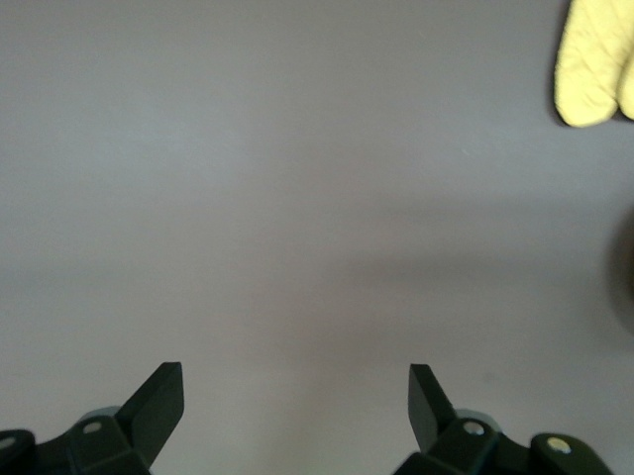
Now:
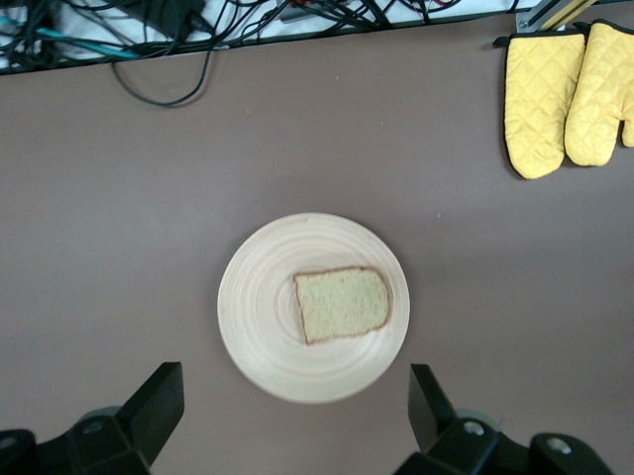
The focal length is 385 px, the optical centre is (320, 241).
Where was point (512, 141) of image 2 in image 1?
[563, 78]
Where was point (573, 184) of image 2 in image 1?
[619, 140]
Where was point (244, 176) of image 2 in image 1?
[254, 74]
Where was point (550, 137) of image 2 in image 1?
[605, 80]
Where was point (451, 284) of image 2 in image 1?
[464, 231]
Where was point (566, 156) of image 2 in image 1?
[618, 107]
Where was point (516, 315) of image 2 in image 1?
[526, 273]
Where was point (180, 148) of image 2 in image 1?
[183, 28]
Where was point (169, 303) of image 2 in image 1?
[153, 208]
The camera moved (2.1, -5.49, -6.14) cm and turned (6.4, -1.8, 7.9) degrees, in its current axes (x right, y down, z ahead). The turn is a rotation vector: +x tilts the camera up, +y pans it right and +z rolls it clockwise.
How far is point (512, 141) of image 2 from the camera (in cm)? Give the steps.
In image 1: (563, 78)
Lens distortion: small
With the camera's turn undone = (563, 78) rotated by (-6.4, 1.8, -7.9) degrees = (547, 93)
Parallax in y = 93 - 141 = -48 px
Pixels from centre = 93 - 241 = -148 px
Depth = (focal length · move down - pixels from centre · move ahead) / parallax = (385 · (-5.49) - (-148) · (-6.14)) / (-48) = (-2113.65 - 908.72) / (-48) = -3022.37 / (-48) = 63.0 cm
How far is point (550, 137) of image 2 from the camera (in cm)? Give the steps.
In image 1: (605, 80)
Lens distortion: small
With the camera's turn undone = (605, 80) rotated by (-6.4, 1.8, -7.9) degrees = (589, 88)
Parallax in y = 88 - 137 = -49 px
Pixels from centre = 88 - 241 = -153 px
Depth = (focal length · move down - pixels from centre · move ahead) / parallax = (385 · (-5.49) - (-153) · (-6.14)) / (-49) = (-2113.65 - 939.42) / (-49) = -3053.07 / (-49) = 62.3 cm
